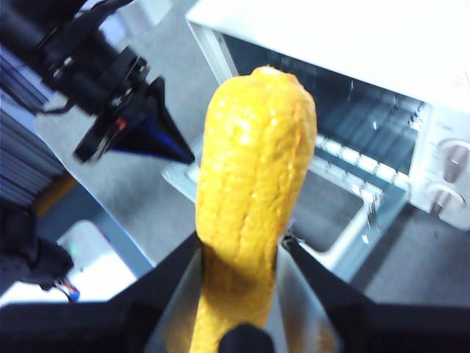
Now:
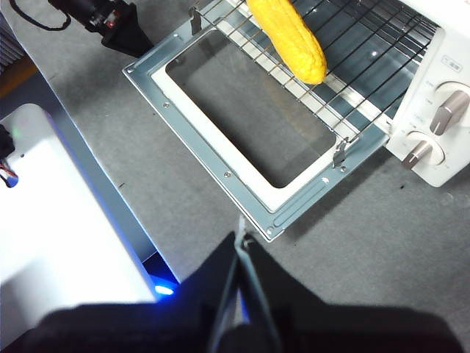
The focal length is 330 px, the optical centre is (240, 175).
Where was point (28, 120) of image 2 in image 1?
[83, 237]
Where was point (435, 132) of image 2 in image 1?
[449, 181]
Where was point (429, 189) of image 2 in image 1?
[459, 233]
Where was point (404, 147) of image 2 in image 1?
[426, 199]
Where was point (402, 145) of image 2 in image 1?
[424, 198]
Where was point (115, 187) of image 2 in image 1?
hidden
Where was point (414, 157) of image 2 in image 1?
[438, 205]
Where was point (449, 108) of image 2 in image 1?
[454, 160]
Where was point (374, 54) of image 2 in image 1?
[374, 124]
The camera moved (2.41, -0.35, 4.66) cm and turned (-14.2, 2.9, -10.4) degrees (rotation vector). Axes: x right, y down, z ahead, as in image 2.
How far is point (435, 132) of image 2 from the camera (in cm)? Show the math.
Match in image 1: (449, 181)
Lens distortion: small
With the camera's turn undone = (449, 181) rotated by (14.2, -2.9, 10.4) degrees = (432, 135)
Parallax in x = 432 - 435 = -3 px, too small to triangulate
Estimated depth ≈ 23.7 cm
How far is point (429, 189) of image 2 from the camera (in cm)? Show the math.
Match in image 1: (459, 233)
Lens distortion: small
With the camera's turn undone = (459, 233) rotated by (14.2, -2.9, 10.4) degrees = (425, 185)
Parallax in x = 425 - 429 = -4 px, too small to triangulate
Estimated depth ≈ 35.6 cm
